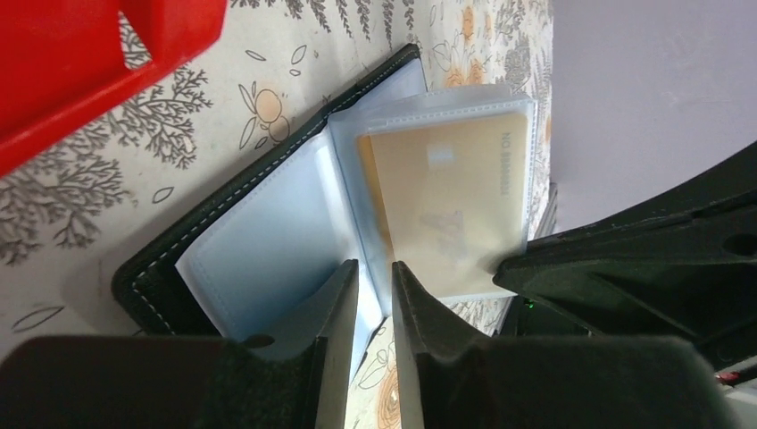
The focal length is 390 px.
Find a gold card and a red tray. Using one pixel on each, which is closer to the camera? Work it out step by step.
Gold card: at (445, 170), depth ≈ 13.2 cm
Red tray: at (67, 79), depth ≈ 4.4 cm
Comparison: 4.4 < 13.2
Closer to the camera: red tray
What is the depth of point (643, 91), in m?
0.536
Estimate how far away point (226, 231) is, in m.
0.099
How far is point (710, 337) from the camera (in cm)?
14.2
